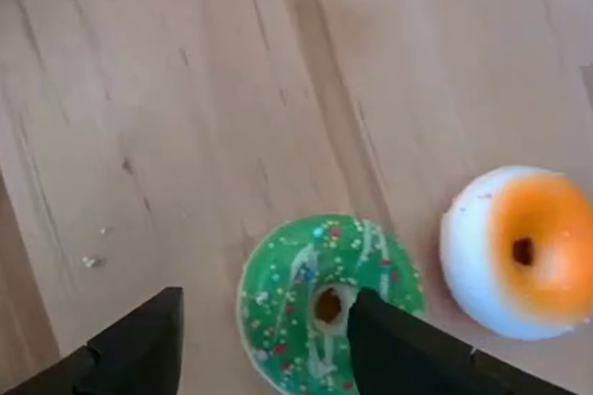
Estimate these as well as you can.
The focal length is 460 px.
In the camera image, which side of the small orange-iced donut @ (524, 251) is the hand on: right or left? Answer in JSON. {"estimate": "left"}
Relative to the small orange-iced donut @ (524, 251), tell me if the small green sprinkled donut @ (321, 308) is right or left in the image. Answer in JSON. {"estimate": "left"}
